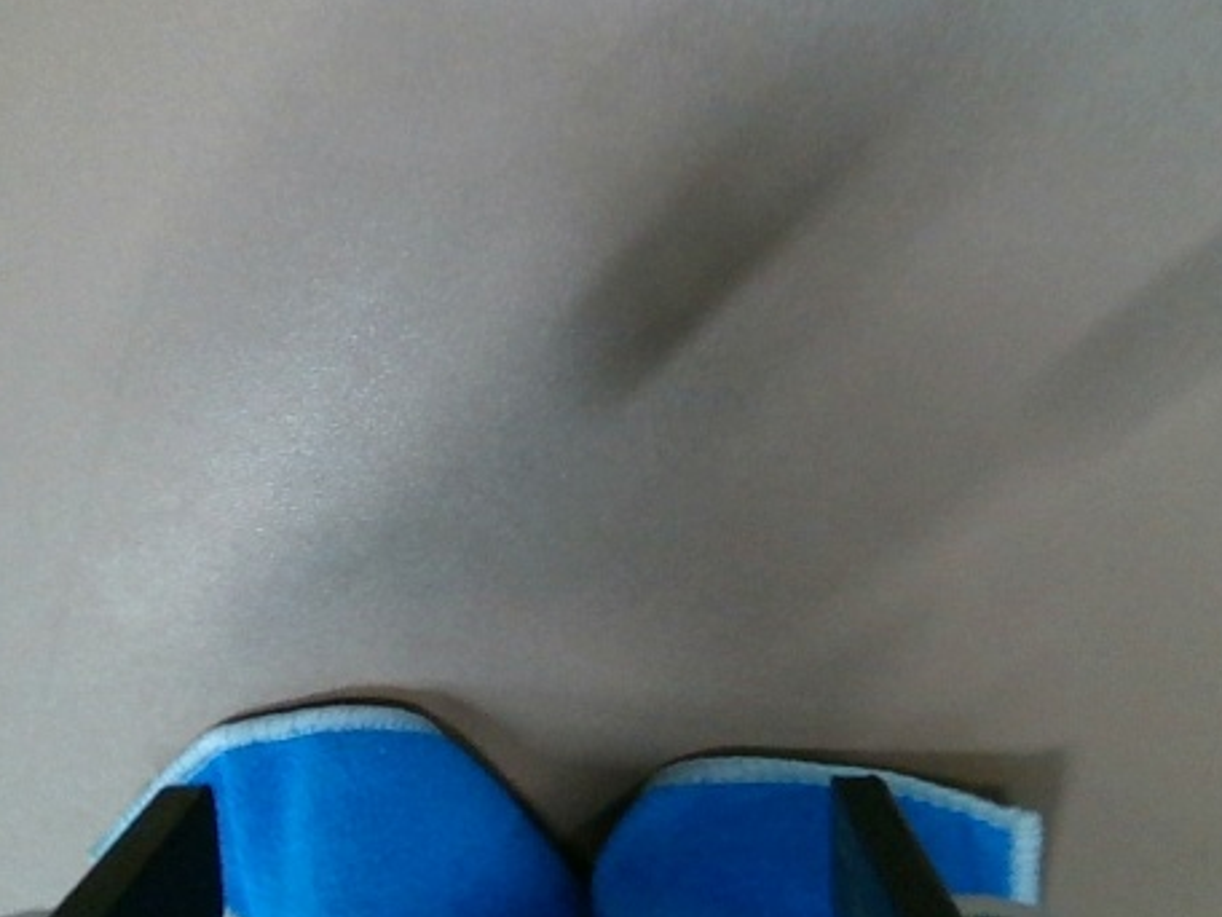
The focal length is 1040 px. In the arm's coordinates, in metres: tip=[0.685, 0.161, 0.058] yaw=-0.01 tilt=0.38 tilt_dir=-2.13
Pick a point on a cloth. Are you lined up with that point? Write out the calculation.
Cloth: pixel (539, 896)
Spot straight below the gripper: (604, 573)
Error right in the image ≈ -0.013 m
Error up in the image ≈ -0.080 m
Image right, in the arm's axes = (cos(yaw), sin(yaw)) = (cos(-0.01), sin(-0.01)) = (1.000, -0.010)
Image up, in the arm's axes = (-sin(yaw), cos(yaw)) = (0.010, 1.000)
Move = error right × image right + error up × image up = -0.013 × (1.000, -0.010) + (-0.080) × (0.010, 1.000) = (-0.014, -0.080) m
Target = tip + move = (0.685, 0.161) + (-0.014, -0.080) = (0.671, 0.081) m
Length of the move = √((-0.014)² + (-0.080)²) = 0.081 m
Lined up (within 0.02 m)? 0.081 ≥ 0.02, so no
